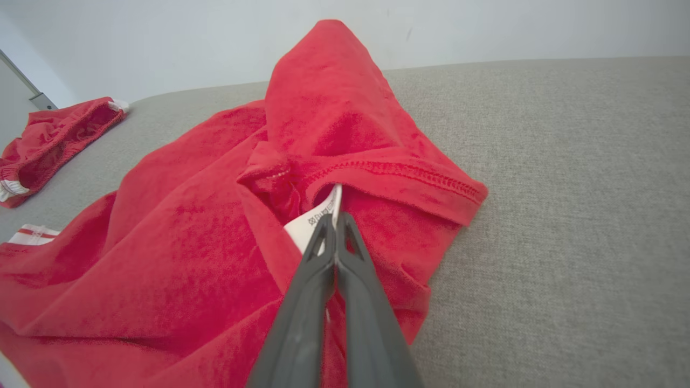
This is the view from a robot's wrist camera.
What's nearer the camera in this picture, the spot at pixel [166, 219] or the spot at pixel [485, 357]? the spot at pixel [485, 357]
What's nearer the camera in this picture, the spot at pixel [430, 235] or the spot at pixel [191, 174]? the spot at pixel [430, 235]
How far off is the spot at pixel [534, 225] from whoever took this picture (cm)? 13.9 cm
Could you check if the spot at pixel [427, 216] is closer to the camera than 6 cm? nope
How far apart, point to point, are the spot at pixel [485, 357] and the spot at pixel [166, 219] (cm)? 17.9 cm
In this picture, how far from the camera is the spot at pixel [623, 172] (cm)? 14.8 cm
